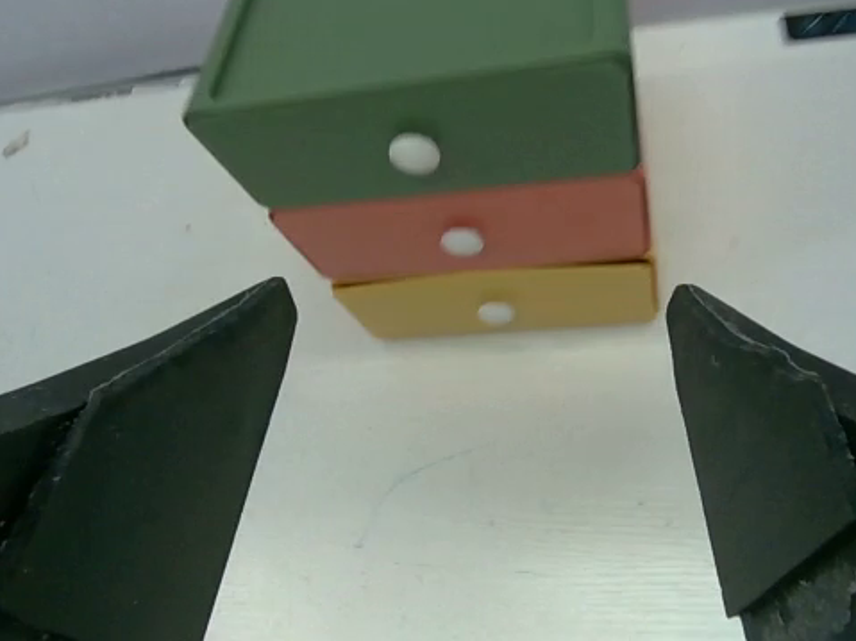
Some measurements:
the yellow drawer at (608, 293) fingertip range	26 centimeters
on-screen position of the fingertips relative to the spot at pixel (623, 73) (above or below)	Below
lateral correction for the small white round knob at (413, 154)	Left
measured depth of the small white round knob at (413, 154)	29 centimeters
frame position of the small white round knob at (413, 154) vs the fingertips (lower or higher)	Higher
